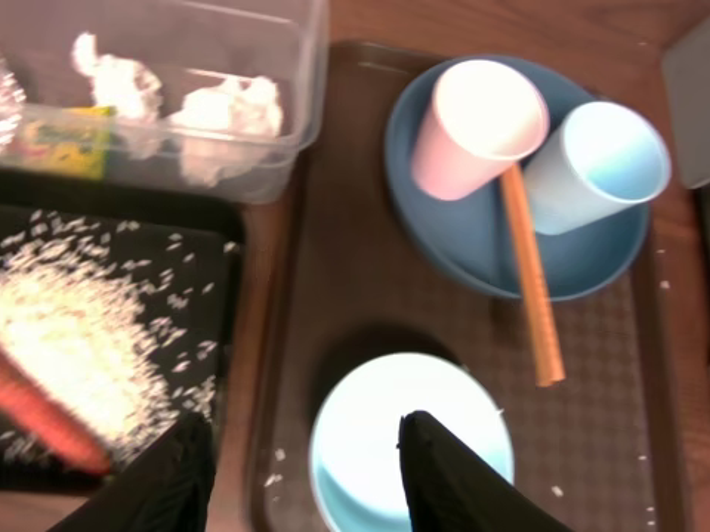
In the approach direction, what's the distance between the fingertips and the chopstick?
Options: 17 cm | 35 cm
17 cm
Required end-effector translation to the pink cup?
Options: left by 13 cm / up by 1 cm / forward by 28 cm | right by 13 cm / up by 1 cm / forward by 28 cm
right by 13 cm / up by 1 cm / forward by 28 cm
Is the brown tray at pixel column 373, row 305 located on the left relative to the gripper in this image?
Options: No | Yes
No
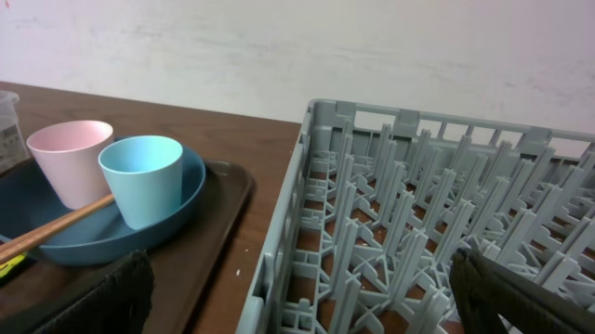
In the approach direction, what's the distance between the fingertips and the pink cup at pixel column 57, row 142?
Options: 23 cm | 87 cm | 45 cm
23 cm
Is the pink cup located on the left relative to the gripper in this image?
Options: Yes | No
Yes
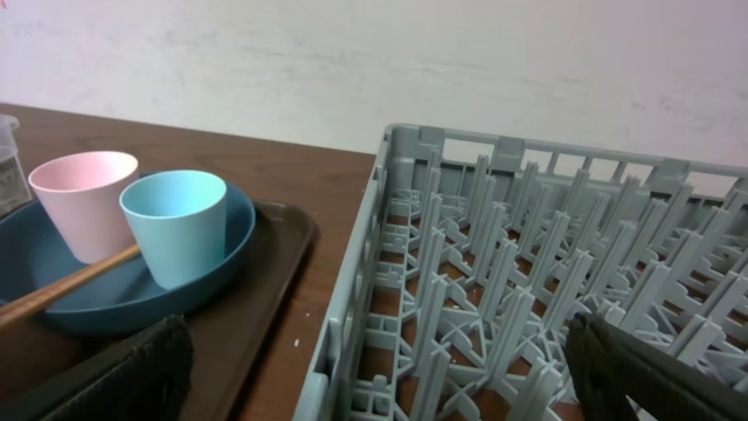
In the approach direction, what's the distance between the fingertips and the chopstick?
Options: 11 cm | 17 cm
11 cm
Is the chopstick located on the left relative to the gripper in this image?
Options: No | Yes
Yes
